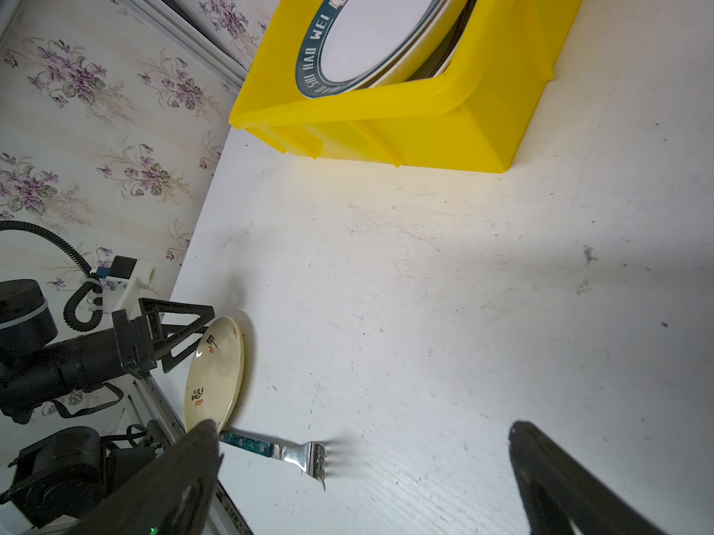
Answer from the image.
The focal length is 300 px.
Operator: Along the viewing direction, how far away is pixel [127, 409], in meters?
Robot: 0.663 m from the camera.
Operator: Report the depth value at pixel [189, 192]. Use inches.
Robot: 29.8 in or so.
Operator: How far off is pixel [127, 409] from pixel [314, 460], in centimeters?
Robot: 63.3 cm or so.
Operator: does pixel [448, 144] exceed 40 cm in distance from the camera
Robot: no
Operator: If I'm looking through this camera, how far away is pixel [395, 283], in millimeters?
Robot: Approximately 255 mm.
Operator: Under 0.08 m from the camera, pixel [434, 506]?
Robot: no
